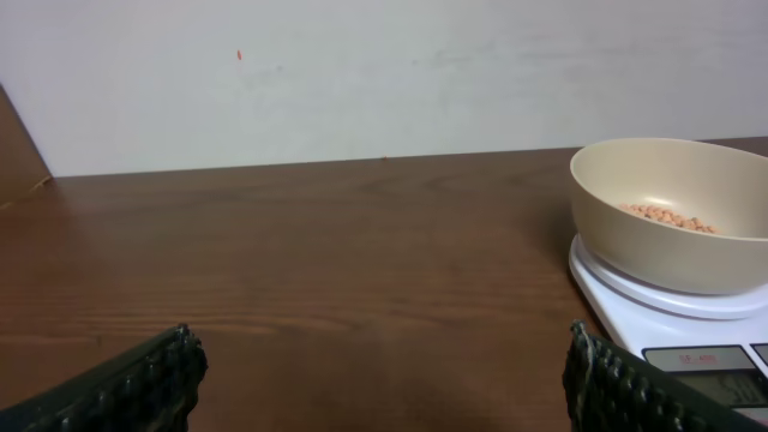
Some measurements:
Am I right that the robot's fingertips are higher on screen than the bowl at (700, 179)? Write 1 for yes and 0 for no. 0.
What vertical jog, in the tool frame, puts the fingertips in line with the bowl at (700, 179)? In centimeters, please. The up/down offset of the bowl at (700, 179) from the tool axis, in the gripper frame, is 5.1 centimeters down.
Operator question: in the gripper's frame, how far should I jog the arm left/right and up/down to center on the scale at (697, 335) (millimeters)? Go 211 millimeters to the right and 116 millimeters down.
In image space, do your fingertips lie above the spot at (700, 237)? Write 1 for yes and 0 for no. 0.
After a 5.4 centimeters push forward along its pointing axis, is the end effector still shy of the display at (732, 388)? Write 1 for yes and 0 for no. 1
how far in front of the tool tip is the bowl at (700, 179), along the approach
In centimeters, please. Still 25.8 centimeters.
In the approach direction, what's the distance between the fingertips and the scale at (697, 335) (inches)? 5.1 inches forward.
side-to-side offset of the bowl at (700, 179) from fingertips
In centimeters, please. Something like 28.2 centimeters to the right.
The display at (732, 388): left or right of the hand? Right, I think.
